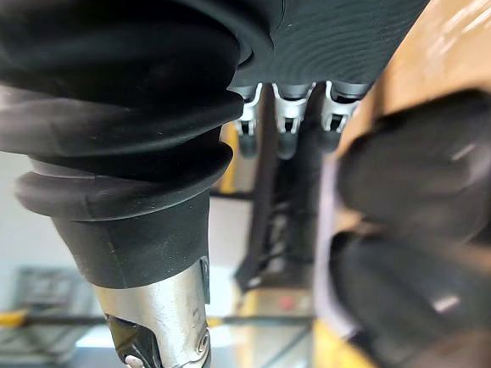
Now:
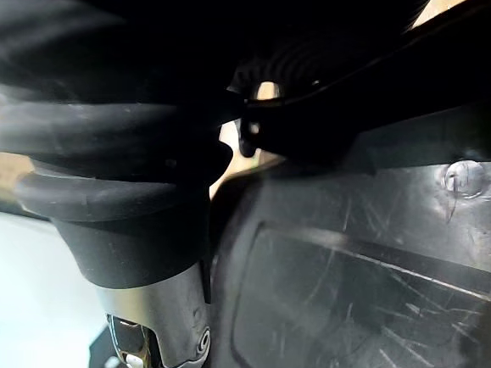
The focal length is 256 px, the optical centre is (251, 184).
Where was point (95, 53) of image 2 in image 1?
on the gripper
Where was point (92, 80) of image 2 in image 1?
on the gripper
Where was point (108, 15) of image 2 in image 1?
on the gripper
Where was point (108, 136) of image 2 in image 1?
on the gripper
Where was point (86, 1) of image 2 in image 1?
on the gripper
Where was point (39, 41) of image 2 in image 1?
on the gripper
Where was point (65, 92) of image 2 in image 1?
on the gripper
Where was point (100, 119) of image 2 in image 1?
on the gripper
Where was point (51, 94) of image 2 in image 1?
on the gripper
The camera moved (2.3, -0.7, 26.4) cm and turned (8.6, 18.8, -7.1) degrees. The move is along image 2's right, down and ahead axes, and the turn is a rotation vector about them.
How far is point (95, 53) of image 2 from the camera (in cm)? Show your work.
In image 1: it moves with the camera, so can't triangulate
Depth by eye ≈ 3.5 cm
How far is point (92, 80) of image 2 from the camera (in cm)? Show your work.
In image 1: it moves with the camera, so can't triangulate
Depth by eye ≈ 3.8 cm
